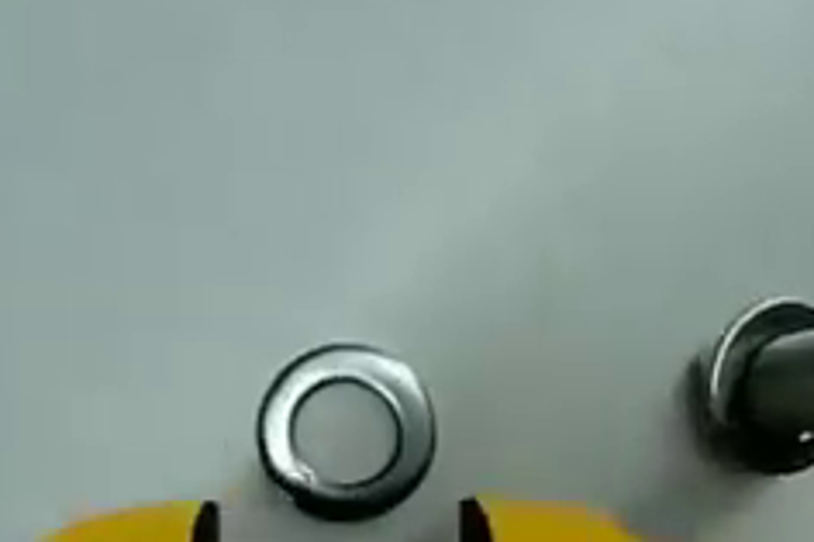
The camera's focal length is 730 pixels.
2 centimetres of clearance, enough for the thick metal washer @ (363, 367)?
No
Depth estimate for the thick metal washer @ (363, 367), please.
The thick metal washer @ (363, 367) sits about 5.8 inches away.
